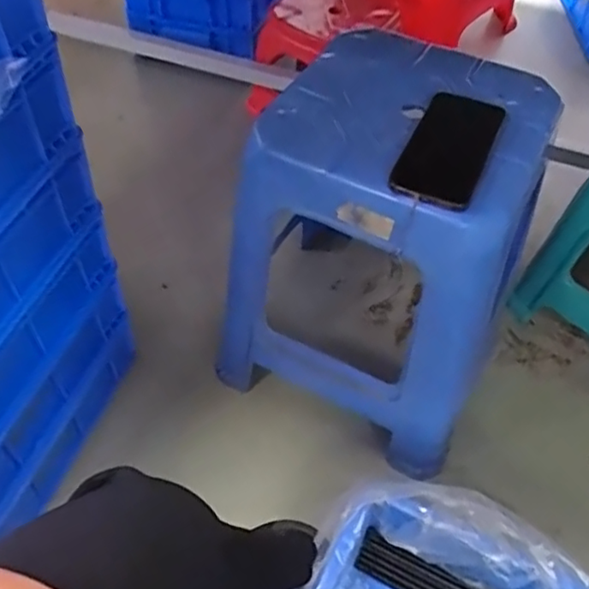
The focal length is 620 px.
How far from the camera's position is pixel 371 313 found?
3.288ft

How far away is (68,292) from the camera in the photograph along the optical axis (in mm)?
696

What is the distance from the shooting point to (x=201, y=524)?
1.224 ft

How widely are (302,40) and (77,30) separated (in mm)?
443

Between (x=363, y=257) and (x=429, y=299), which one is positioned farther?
(x=363, y=257)

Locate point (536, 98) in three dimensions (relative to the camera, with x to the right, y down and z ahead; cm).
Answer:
(25.5, -20.8, 64.9)

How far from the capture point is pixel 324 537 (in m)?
0.707

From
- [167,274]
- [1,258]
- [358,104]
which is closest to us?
[1,258]

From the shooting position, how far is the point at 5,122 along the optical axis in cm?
50.7

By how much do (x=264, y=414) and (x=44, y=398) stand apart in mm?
294

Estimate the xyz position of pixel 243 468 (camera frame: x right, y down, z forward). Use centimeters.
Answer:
(-6.9, 23.5, 84.2)

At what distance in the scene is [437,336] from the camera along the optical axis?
65.5 centimetres

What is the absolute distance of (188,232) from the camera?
1017mm

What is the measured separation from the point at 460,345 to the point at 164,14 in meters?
0.929

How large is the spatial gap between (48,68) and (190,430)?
0.505 meters

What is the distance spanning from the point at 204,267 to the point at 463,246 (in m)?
0.538

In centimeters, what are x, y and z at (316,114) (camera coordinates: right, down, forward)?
(2.2, -18.2, 62.1)

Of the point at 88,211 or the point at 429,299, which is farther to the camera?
the point at 88,211

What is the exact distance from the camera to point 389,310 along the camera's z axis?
998 mm

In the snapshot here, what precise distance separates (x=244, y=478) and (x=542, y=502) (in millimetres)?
398

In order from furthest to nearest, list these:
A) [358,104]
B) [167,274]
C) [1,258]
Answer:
[167,274] → [358,104] → [1,258]

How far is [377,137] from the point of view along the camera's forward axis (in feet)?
1.983

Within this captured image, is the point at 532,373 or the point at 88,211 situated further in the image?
the point at 532,373
